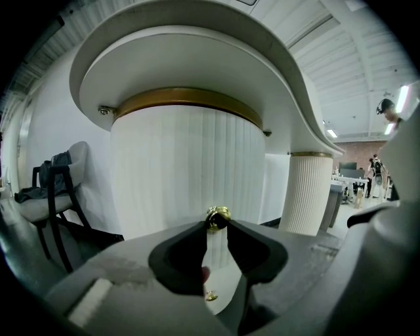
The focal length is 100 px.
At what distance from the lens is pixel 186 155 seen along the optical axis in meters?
0.10

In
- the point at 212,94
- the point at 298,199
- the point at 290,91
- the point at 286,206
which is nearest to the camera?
the point at 290,91

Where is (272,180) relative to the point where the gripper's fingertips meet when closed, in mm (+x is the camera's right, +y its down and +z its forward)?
(548, 34, 709)

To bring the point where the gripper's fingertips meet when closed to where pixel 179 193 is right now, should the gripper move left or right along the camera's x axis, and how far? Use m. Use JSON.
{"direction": "left", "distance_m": 0.043}

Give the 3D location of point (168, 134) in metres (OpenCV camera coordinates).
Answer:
(-0.046, -0.039, 0.096)

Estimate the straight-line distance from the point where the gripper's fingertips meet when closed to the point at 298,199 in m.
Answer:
0.61

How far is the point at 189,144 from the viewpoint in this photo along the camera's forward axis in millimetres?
101

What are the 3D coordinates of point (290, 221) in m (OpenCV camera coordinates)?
(0.490, 0.318, 0.481)

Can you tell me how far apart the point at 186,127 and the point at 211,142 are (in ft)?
0.10

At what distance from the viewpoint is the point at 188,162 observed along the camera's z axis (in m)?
0.10

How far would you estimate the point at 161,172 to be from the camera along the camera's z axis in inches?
3.83

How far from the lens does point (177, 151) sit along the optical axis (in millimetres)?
99

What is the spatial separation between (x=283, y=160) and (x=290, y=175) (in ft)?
1.24

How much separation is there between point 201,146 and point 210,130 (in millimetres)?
20

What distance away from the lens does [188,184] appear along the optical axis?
10.4cm

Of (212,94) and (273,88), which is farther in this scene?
(212,94)

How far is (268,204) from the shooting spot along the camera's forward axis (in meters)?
0.84

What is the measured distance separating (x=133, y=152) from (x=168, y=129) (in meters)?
0.05

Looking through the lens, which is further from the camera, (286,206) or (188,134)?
(286,206)

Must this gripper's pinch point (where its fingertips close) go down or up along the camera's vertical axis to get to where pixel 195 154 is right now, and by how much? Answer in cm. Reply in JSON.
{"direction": "up", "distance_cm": 7.1}

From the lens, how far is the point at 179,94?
9.3 centimetres

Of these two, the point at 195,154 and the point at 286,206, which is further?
the point at 286,206

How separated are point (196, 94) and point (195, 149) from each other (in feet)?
0.21

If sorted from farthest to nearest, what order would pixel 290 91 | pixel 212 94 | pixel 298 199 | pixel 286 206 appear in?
pixel 286 206 → pixel 298 199 → pixel 212 94 → pixel 290 91

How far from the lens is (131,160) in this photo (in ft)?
0.30

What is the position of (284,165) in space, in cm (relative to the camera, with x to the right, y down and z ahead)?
(71.5, -5.4, 84.6)

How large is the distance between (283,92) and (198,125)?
0.10 m
